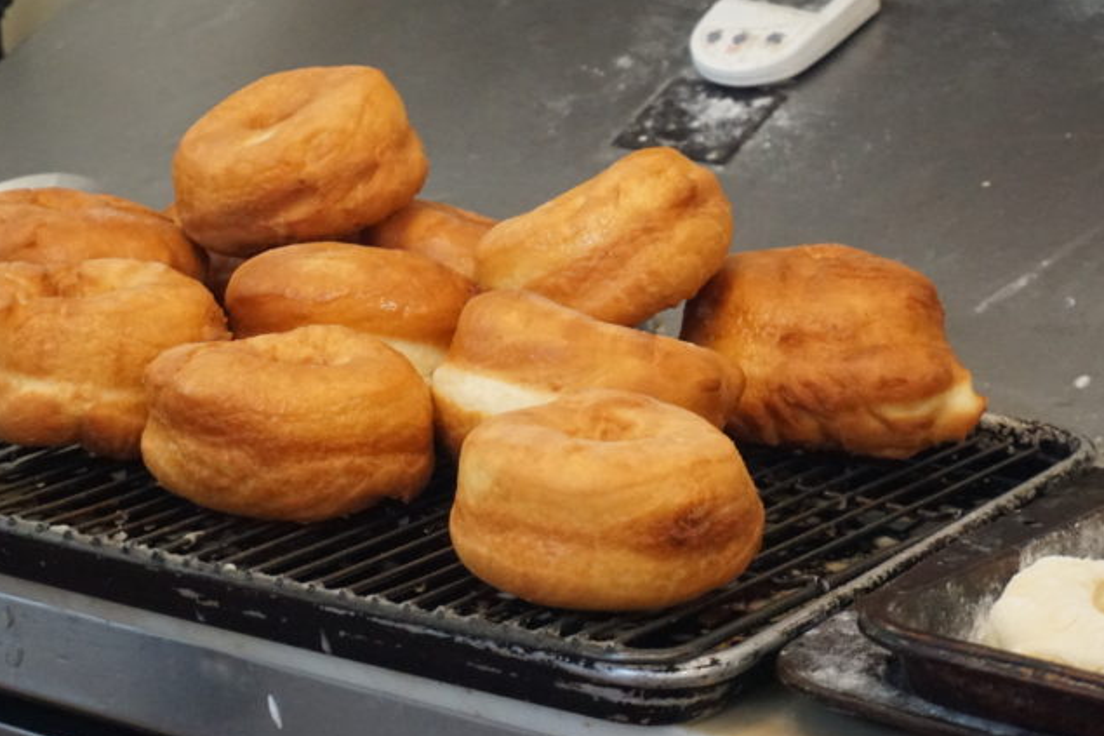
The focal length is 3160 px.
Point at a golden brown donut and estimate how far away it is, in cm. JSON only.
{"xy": [605, 503], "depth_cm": 96.6}
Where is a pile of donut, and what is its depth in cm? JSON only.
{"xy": [437, 345], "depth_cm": 111.2}
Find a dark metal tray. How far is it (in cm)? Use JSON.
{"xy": [346, 568], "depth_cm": 101.4}
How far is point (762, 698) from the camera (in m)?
0.97
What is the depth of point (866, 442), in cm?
110.8
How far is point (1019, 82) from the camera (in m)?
1.38
